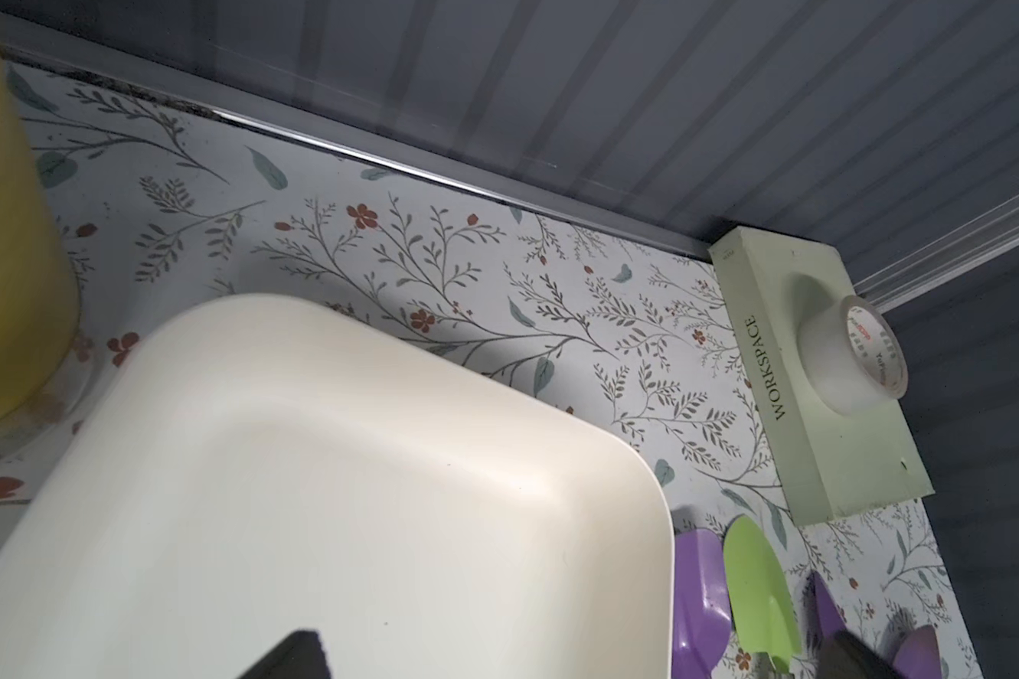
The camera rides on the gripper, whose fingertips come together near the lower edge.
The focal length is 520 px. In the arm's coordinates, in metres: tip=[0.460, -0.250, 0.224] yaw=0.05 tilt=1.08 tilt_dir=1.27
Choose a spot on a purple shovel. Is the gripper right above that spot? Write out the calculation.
Purple shovel: pixel (700, 586)
Where the gripper would land: (337, 661)
Error right in the picture ≈ 0.223 m
Error up in the picture ≈ 0.044 m
Picture right, in the arm's axes = (cos(yaw), sin(yaw)) = (cos(0.05), sin(0.05)) = (0.999, 0.050)
Picture up, in the arm's axes = (-sin(yaw), cos(yaw)) = (-0.050, 0.999)
Move = error right · picture right + error up · picture up = 0.223 · (0.999, 0.050) + 0.044 · (-0.050, 0.999) = (0.221, 0.055) m
Goal = tip + move = (0.460, -0.250) + (0.221, 0.055) = (0.681, -0.195) m
Distance to move = √(0.221² + 0.055²) = 0.228 m
Lined up (within 0.02 m)? 0.228 ≥ 0.02, so no
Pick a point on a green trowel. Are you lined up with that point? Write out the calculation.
Green trowel: pixel (765, 625)
Where the gripper would land: (337, 661)
Error right in the picture ≈ 0.295 m
Error up in the picture ≈ 0.023 m
Picture right, in the arm's axes = (cos(yaw), sin(yaw)) = (cos(0.05), sin(0.05)) = (0.999, 0.050)
Picture up, in the arm's axes = (-sin(yaw), cos(yaw)) = (-0.050, 0.999)
Move = error right · picture right + error up · picture up = 0.295 · (0.999, 0.050) + 0.023 · (-0.050, 0.999) = (0.294, 0.038) m
Goal = tip + move = (0.460, -0.250) + (0.294, 0.038) = (0.754, -0.212) m
Distance to move = √(0.294² + 0.038²) = 0.296 m
Lined up (within 0.02 m)? 0.296 ≥ 0.02, so no
